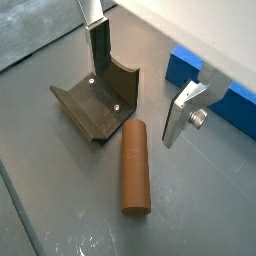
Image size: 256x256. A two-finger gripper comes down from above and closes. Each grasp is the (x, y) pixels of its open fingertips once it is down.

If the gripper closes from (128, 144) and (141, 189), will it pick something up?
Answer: No

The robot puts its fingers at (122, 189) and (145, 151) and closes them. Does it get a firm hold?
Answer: No

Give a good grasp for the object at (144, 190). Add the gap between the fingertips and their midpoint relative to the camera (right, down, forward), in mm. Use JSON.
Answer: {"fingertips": [[115, 169], [154, 169]], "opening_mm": 60, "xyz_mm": [14, 48, 240]}

